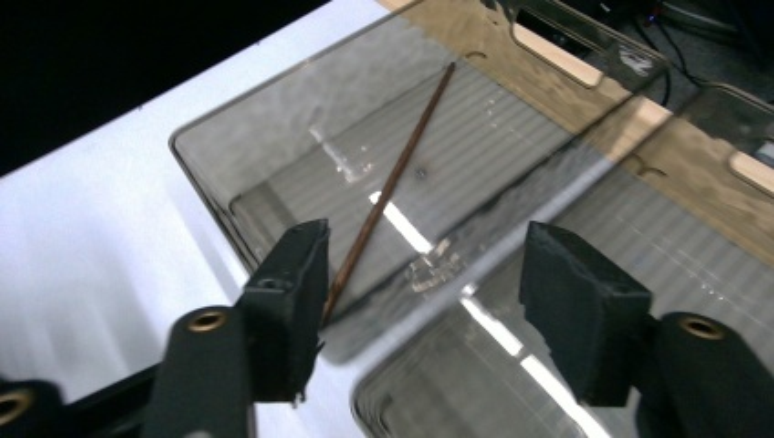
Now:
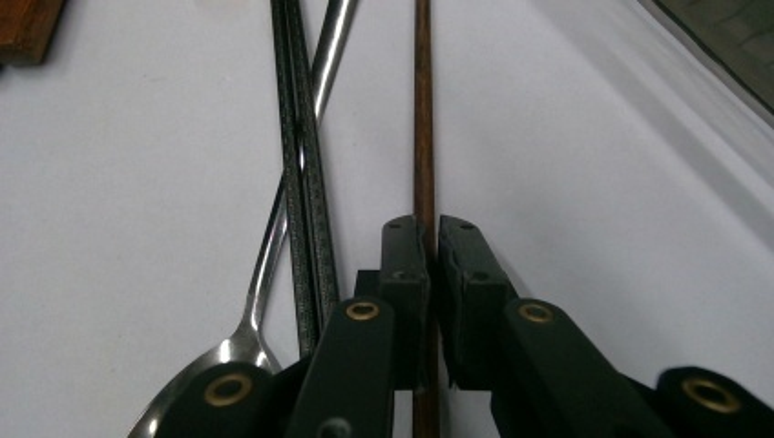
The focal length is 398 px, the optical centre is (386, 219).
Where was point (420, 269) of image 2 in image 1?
on the gripper
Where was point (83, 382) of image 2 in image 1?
out of view
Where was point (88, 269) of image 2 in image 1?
out of view
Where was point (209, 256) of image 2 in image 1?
out of view
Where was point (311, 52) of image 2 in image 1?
out of view
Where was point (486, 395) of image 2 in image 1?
on the gripper
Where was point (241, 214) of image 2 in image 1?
out of view
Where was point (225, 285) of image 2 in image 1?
out of view
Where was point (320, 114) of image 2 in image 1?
out of view
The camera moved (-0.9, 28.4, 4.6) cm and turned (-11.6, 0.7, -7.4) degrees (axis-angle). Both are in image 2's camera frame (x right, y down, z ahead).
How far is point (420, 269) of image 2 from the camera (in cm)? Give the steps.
Match in image 1: it moves with the camera, so can't triangulate
Depth ≈ 7.7 cm
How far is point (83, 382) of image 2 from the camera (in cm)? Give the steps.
Match in image 1: out of view, so can't triangulate
Depth ≈ 10.1 cm
